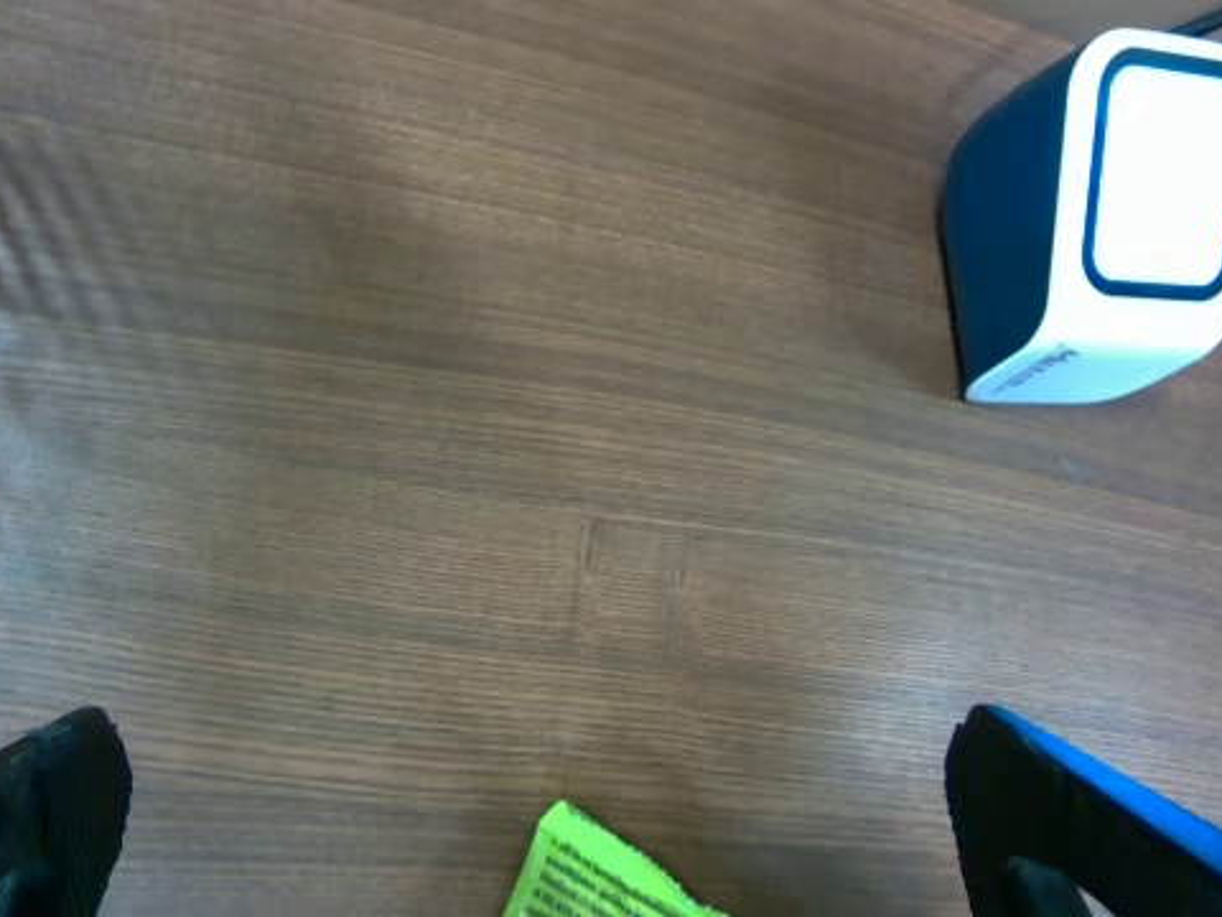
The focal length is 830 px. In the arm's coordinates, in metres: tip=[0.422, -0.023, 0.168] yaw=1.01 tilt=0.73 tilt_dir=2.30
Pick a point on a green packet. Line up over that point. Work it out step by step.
Green packet: pixel (594, 877)
Going straight down, the gripper lands at: (402, 694)
Error right in the picture ≈ 0.064 m
Error up in the picture ≈ -0.057 m
Picture right, in the arm's axes = (cos(yaw), sin(yaw)) = (cos(1.01), sin(1.01)) = (0.532, 0.847)
Picture up, in the arm's axes = (-sin(yaw), cos(yaw)) = (-0.847, 0.532)
Move = error right · picture right + error up · picture up = 0.064 · (0.532, 0.847) + (-0.057) · (-0.847, 0.532) = (0.082, 0.024) m
New position = tip + move = (0.422, -0.023) + (0.082, 0.024) = (0.504, 0.001) m
Distance to move = √(0.082² + 0.024²) = 0.085 m
Lined up before moving (within 0.02 m)? 0.085 ≥ 0.02, so no
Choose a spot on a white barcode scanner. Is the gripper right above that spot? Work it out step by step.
White barcode scanner: pixel (1095, 194)
Going straight down, the gripper lands at: (402, 694)
Error right in the picture ≈ 0.229 m
Error up in the picture ≈ 0.172 m
Picture right, in the arm's axes = (cos(yaw), sin(yaw)) = (cos(1.01), sin(1.01)) = (0.532, 0.847)
Picture up, in the arm's axes = (-sin(yaw), cos(yaw)) = (-0.847, 0.532)
Move = error right · picture right + error up · picture up = 0.229 · (0.532, 0.847) + 0.172 · (-0.847, 0.532) = (-0.024, 0.285) m
New position = tip + move = (0.422, -0.023) + (-0.024, 0.285) = (0.398, 0.262) m
Distance to move = √((-0.024)² + 0.285²) = 0.286 m
Lined up (within 0.02 m)? 0.286 ≥ 0.02, so no
